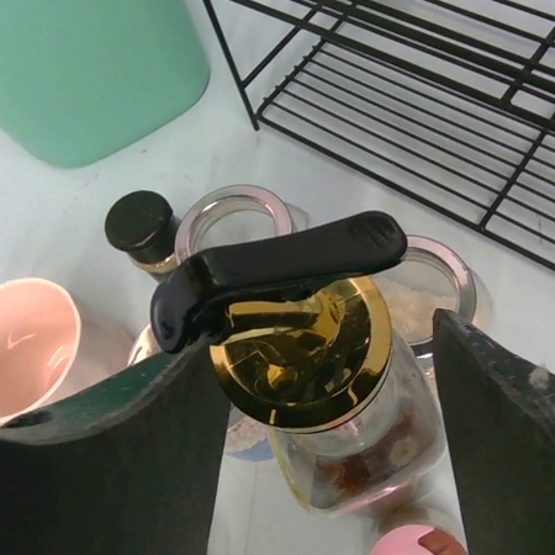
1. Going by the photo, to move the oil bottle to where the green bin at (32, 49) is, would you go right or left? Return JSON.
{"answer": "left"}
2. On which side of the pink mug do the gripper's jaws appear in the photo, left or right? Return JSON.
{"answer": "right"}
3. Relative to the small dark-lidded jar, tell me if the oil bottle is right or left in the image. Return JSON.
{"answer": "right"}
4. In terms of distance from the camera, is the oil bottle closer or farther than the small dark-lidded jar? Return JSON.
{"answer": "closer"}
